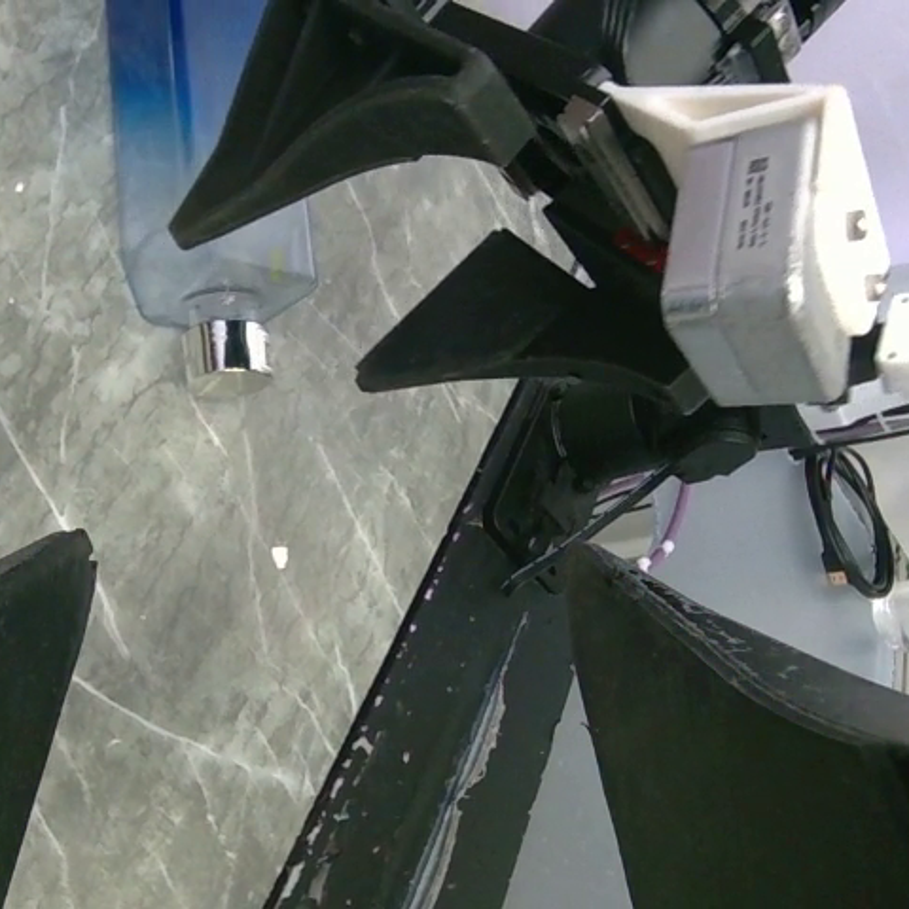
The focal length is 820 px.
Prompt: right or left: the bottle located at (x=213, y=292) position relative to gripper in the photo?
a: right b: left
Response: b

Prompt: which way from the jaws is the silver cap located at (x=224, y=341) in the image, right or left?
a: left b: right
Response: a

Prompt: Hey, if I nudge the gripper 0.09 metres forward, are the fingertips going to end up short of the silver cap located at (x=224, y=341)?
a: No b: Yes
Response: b

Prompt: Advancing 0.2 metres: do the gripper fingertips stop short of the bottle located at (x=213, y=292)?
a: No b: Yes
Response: a

